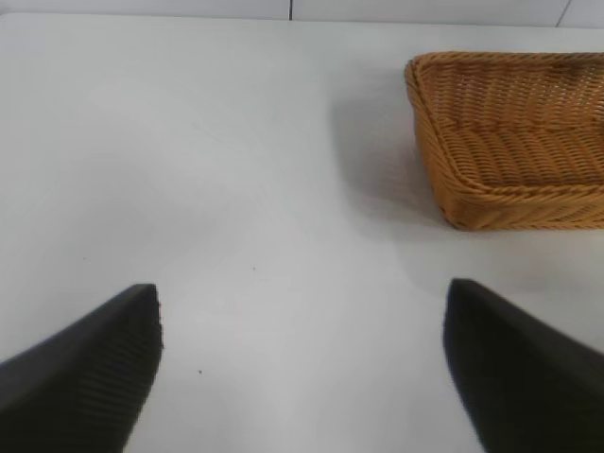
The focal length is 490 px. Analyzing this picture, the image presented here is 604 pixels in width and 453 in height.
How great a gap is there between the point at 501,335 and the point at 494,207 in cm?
30.4

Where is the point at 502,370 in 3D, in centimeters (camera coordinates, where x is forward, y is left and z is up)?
(9.6, -3.9, -2.8)

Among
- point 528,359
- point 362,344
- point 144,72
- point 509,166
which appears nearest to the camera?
point 528,359

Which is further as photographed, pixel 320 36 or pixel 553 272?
pixel 320 36

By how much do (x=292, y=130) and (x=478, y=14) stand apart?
1.169ft

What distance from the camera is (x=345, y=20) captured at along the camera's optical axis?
67.7cm

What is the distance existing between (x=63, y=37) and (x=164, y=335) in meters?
0.436

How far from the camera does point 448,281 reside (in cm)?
42.9

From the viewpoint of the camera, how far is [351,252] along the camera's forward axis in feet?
1.447

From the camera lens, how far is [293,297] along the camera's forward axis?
1.347ft

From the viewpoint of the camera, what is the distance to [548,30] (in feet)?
2.286

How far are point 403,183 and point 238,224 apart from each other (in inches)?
6.80

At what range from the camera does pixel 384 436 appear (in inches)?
13.77

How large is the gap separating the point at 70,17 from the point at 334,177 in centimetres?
42.6

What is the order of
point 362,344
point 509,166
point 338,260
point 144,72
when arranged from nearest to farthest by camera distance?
1. point 362,344
2. point 338,260
3. point 509,166
4. point 144,72

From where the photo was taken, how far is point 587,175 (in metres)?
0.499

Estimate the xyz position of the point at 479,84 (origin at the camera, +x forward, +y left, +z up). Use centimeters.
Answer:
(51.8, -19.0, 15.2)

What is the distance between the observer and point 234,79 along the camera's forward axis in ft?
1.912

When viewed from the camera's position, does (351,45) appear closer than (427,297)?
No

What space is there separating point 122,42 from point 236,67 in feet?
0.494

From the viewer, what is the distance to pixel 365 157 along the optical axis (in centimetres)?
51.6

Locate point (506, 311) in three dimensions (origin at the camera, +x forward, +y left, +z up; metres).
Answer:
(0.100, -0.042, -0.017)

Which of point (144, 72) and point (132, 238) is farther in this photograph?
point (144, 72)
